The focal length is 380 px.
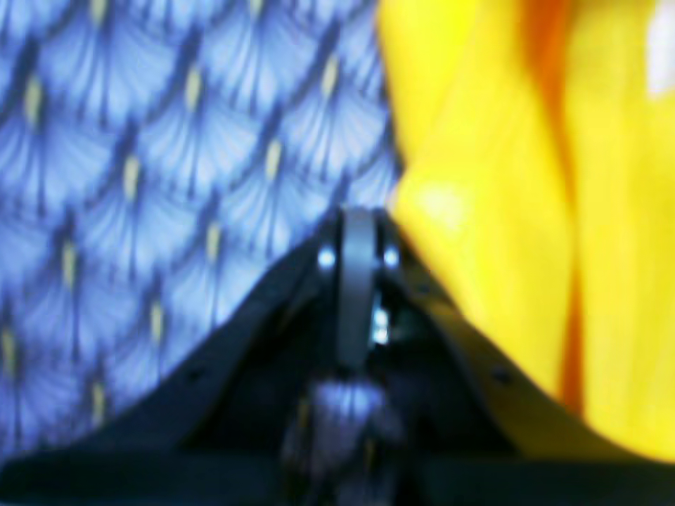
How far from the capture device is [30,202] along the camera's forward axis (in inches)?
3.81

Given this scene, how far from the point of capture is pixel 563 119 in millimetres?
120

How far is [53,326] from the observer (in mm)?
103

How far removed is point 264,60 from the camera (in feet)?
0.326

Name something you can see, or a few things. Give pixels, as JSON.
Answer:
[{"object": "T-shirt", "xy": [628, 245]}]

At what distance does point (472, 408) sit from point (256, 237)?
71 millimetres

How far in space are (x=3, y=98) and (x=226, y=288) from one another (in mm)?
69

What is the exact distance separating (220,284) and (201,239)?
0.045 feet

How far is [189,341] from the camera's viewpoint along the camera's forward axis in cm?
11.0

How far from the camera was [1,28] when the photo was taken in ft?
0.292

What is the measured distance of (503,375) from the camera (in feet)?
0.211

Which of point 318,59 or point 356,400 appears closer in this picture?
point 318,59

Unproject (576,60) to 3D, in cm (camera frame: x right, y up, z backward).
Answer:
(7.4, 5.9, -11.6)

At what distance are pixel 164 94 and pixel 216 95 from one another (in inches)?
0.49

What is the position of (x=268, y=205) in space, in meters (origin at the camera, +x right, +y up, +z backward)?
(-0.019, 0.013, -0.107)

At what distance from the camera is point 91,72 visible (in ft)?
0.307

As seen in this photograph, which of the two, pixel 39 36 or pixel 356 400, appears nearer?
pixel 39 36
